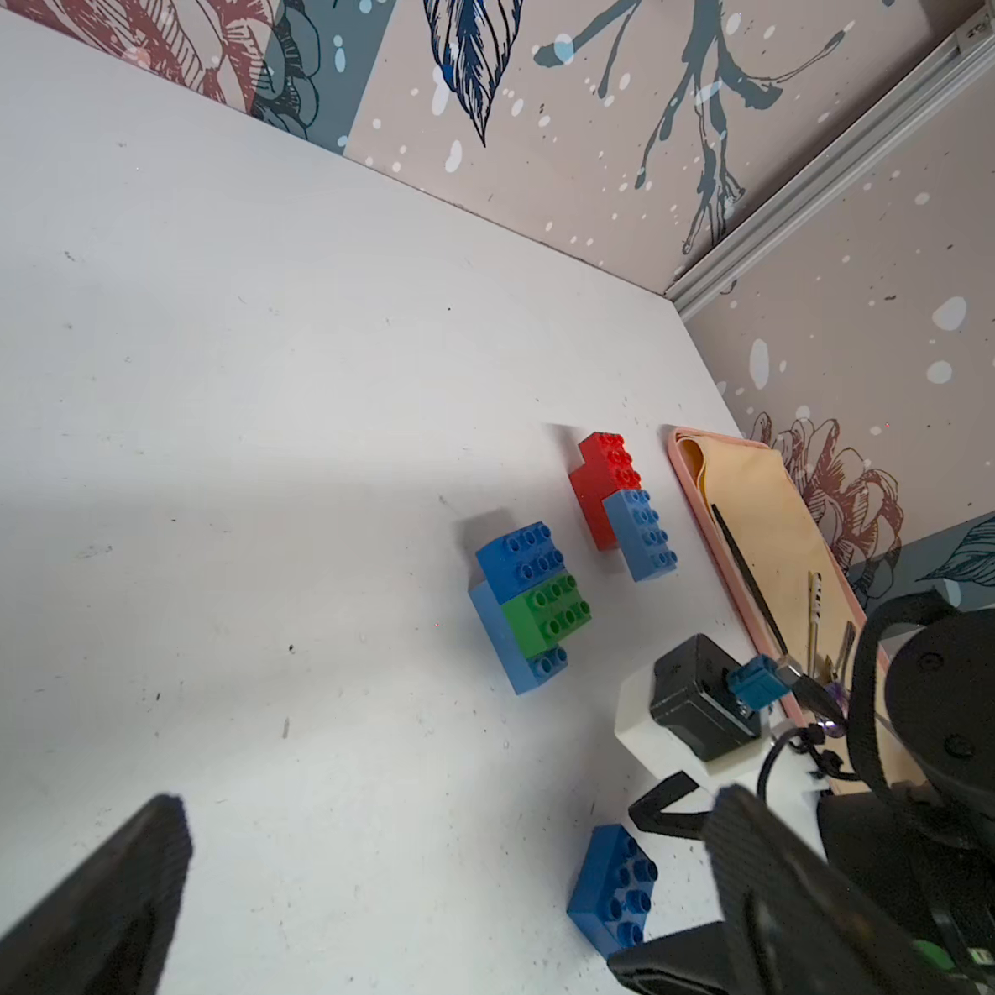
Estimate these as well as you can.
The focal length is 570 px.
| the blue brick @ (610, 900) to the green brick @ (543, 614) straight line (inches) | 5 |
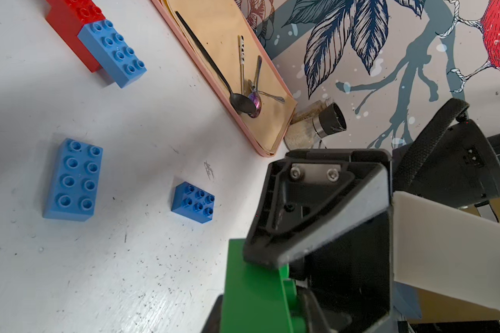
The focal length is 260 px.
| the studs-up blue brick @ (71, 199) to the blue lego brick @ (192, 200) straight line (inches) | 5 |
